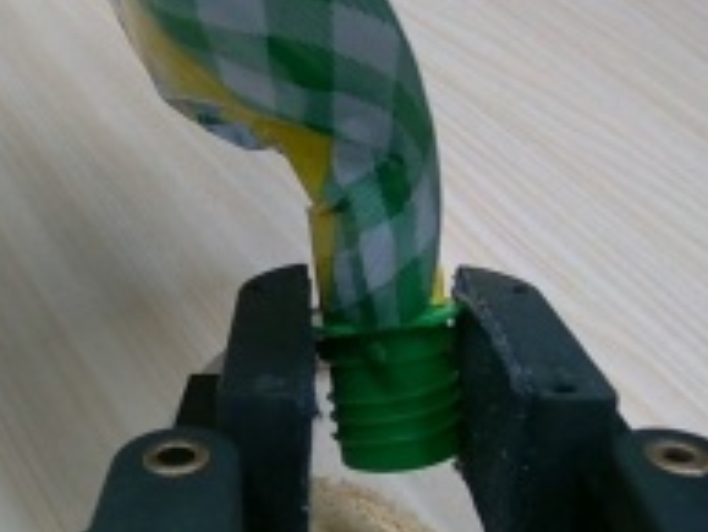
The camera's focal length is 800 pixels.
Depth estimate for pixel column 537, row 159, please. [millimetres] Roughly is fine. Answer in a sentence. Pixel column 537, row 159 lies at roughly 348 millimeters from the camera.
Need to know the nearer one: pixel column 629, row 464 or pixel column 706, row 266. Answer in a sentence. Between pixel column 706, row 266 and pixel column 629, row 464, the nearer to the camera turns out to be pixel column 629, row 464.
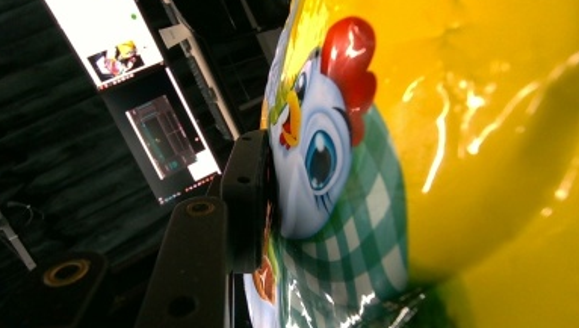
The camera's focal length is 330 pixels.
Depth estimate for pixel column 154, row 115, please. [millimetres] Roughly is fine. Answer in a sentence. Pixel column 154, row 115 lies at roughly 1656 millimeters from the camera.
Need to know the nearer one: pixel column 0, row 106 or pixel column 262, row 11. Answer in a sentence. Between pixel column 262, row 11 and pixel column 0, row 106, the nearer to the camera turns out to be pixel column 262, row 11.
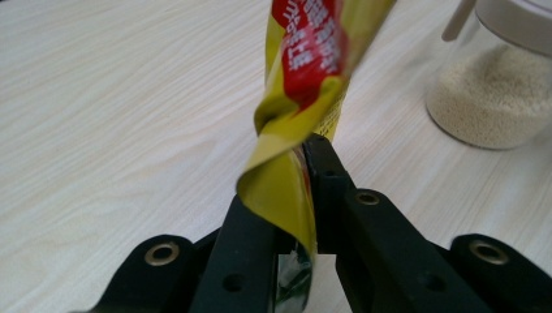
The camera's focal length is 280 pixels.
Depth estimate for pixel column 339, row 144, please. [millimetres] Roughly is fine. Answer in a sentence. Pixel column 339, row 144 lies at roughly 206 millimeters from the camera.
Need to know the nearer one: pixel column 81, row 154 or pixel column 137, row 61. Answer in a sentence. Between pixel column 137, row 61 and pixel column 81, row 154, the nearer to the camera turns out to be pixel column 81, row 154.
